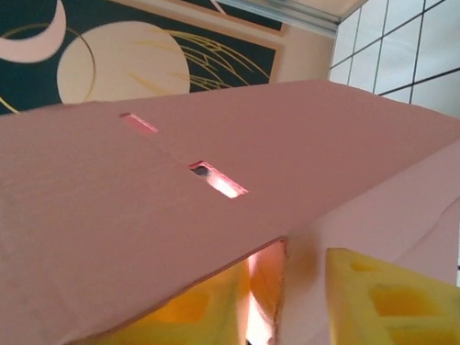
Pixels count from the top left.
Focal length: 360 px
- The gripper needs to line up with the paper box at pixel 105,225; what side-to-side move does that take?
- 1.5 in to the left
